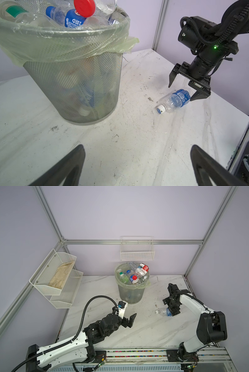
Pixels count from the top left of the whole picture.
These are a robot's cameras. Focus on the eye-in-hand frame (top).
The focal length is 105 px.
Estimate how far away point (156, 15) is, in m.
0.72
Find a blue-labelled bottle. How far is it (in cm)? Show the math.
Pixel: (178, 98)
Edge pixels: (156, 109), (189, 94)
Size in the image = sqrt((189 - 156)**2 + (109 - 94)**2) = 36 px
Physical size ~ 14.8 cm
Distance from the camera = focal length * physical size / size in the image = 105 * 14.8 / 36 = 43.2 cm
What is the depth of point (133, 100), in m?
0.46
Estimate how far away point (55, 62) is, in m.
0.18
